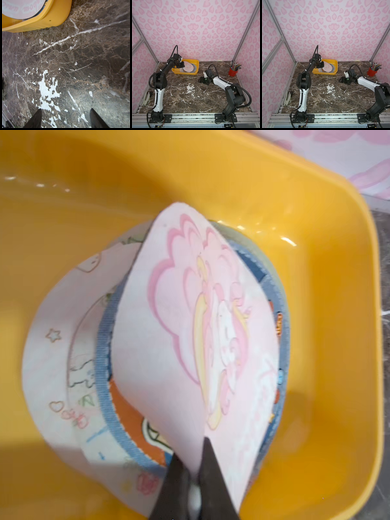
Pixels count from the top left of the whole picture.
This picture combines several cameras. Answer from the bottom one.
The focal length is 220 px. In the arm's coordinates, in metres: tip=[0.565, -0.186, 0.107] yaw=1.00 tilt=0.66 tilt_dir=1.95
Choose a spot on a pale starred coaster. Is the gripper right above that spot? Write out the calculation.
Pale starred coaster: at (47, 346)
Going straight down, the gripper lands at: (149, 397)
Offset right in the image ≈ -0.068 m
Offset up in the image ≈ 0.041 m
Image right, in the arm's axes = (cos(yaw), sin(yaw)) = (cos(1.00), sin(1.00)) = (0.540, 0.841)
Image up, in the arm's axes = (-sin(yaw), cos(yaw)) = (-0.841, 0.540)
Move = offset right × image right + offset up × image up = -0.068 × (0.540, 0.841) + 0.041 × (-0.841, 0.540) = (-0.071, -0.035) m
Target = tip + move = (0.565, -0.186) + (-0.071, -0.035) = (0.494, -0.221) m
Length of the move = √((-0.071)² + (-0.035)²) = 0.079 m
Lined up (within 0.02 m)? 0.079 ≥ 0.02, so no
